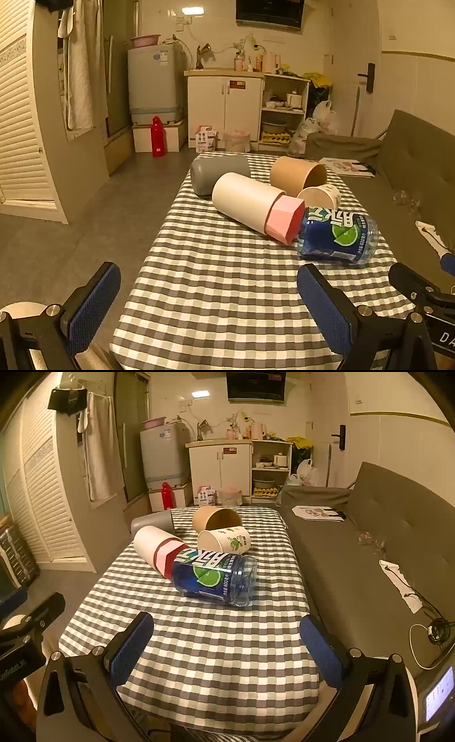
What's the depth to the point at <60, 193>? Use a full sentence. From the viewpoint of this photo, the point at <60, 193> is 92.9 centimeters away.
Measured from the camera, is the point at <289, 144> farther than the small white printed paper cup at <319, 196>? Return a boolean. true
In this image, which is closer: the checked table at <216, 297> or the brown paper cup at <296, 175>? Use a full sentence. Depth-wise, of the checked table at <216, 297> and the brown paper cup at <296, 175>, the nearer is the checked table.
